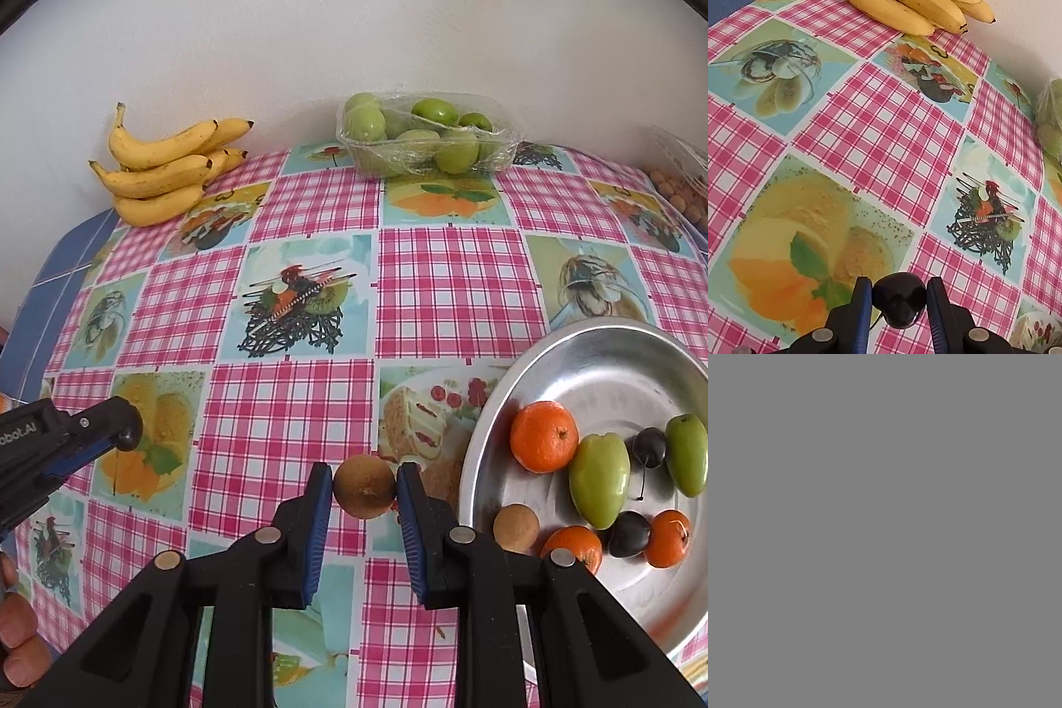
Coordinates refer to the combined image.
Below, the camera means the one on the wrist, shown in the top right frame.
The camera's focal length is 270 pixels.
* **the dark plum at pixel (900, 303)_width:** 2.4 centimetres
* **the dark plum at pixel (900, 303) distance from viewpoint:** 11.5 centimetres
